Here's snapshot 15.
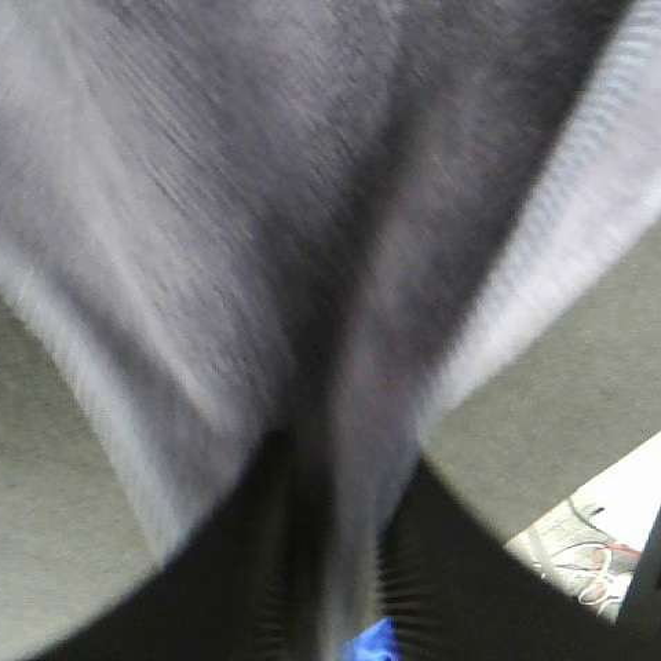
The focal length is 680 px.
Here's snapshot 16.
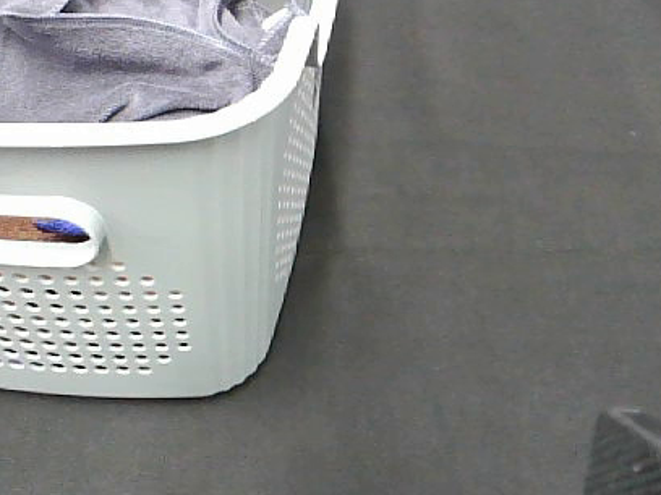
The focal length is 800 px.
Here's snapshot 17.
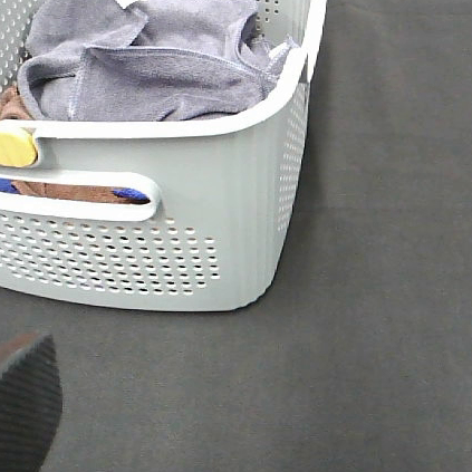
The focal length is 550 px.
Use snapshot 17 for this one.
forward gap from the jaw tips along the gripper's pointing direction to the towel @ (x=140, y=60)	13.6 inches
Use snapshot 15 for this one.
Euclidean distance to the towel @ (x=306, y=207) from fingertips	2.0 inches
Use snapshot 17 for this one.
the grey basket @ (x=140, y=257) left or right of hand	Left
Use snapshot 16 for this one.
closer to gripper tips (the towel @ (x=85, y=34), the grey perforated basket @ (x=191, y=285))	The grey perforated basket
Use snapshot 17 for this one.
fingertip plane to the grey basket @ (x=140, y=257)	8.4 inches
